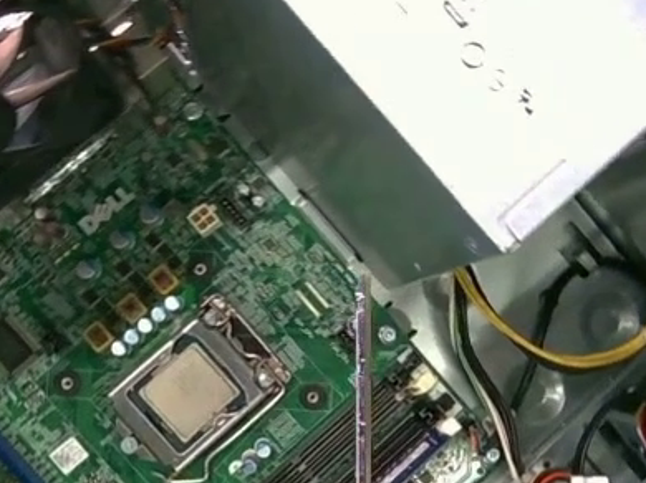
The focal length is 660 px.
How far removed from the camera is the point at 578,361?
0.822ft

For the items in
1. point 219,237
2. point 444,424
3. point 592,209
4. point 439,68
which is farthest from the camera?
point 592,209

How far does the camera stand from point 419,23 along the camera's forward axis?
162mm

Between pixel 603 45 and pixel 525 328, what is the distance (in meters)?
0.173

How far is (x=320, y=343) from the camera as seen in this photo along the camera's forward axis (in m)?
0.291

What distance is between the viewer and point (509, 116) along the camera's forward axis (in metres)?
0.161

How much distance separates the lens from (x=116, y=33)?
0.261 meters

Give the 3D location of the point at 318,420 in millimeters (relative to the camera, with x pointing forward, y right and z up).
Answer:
(286, -2, -80)

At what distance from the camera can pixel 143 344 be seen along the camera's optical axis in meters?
0.283

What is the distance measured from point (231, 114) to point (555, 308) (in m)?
0.179

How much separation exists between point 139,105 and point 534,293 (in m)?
0.198

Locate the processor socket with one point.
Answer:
(188, 392)

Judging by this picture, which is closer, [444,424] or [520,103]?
[520,103]

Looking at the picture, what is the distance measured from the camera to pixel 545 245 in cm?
31.8

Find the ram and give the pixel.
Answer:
(365, 414)

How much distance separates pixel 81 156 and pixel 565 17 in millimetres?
209

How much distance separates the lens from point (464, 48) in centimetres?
16.2

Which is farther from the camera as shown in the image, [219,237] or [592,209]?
[592,209]

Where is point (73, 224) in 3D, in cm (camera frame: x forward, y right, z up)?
(28.9, -10.9, 0.7)
